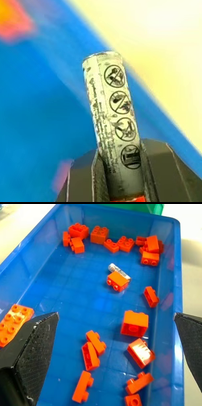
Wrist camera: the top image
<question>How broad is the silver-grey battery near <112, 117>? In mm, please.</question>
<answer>13 mm</answer>
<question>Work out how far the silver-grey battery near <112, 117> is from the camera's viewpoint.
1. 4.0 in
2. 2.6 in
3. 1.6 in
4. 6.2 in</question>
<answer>1.</answer>
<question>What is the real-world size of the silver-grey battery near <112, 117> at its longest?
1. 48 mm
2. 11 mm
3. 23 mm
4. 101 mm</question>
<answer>1.</answer>
